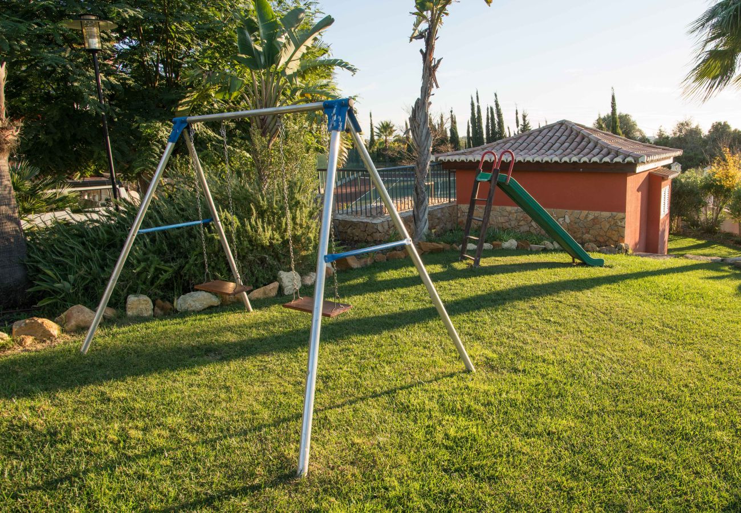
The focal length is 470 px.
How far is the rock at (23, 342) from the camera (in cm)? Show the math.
Endpoints: (15, 341), (35, 341)
Actual size ≈ 21.5 cm
Size in pixels = 35 - 15 = 20 px
Depth = focal length * actual size / size in pixels = 470 * 21.5 / 20 = 505.2 cm
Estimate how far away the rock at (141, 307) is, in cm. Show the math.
Endpoints: (125, 305), (153, 305)
Actual size ≈ 33.7 cm
Size in pixels = 153 - 125 = 28 px
Depth = focal length * actual size / size in pixels = 470 * 33.7 / 28 = 565.7 cm
